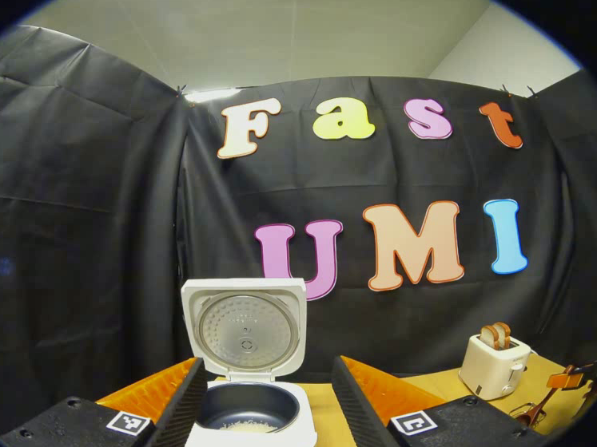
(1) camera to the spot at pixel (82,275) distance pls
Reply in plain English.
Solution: The distance between the lens and the spot at pixel (82,275) is 0.46 m.
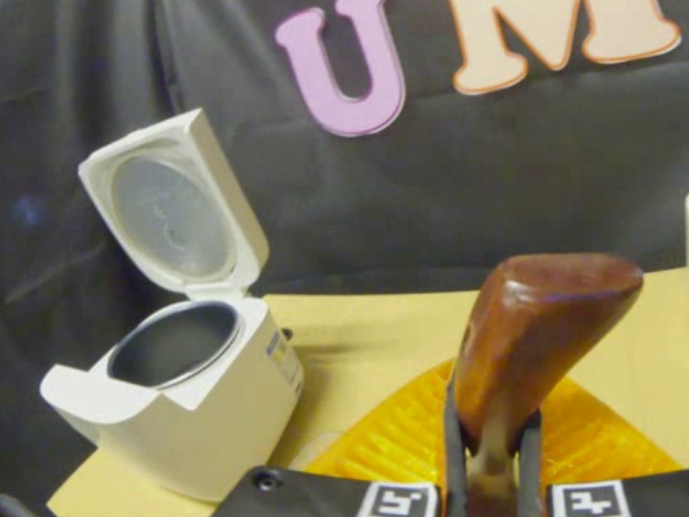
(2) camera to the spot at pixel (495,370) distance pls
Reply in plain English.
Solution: The distance between the lens and the spot at pixel (495,370) is 0.08 m.
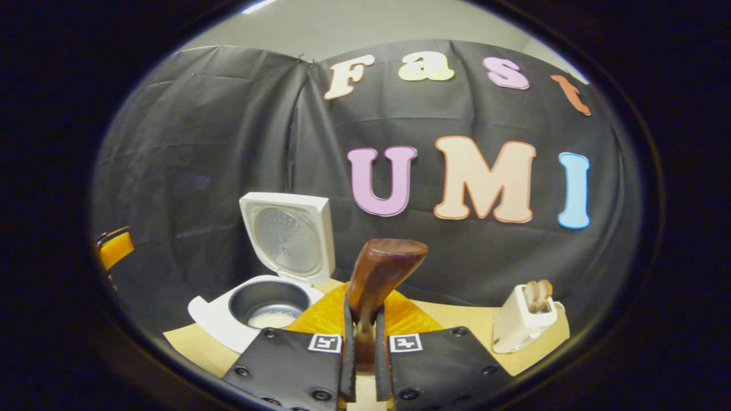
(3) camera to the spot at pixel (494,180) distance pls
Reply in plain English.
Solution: The distance between the lens and the spot at pixel (494,180) is 0.52 m.
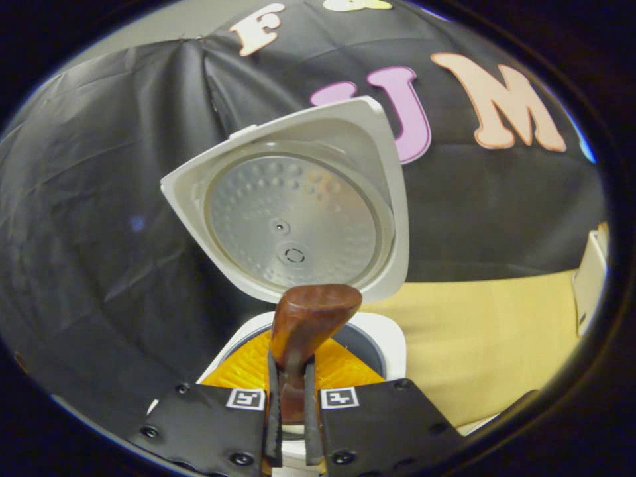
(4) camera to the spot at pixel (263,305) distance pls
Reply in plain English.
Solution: The distance between the lens and the spot at pixel (263,305) is 0.85 m.
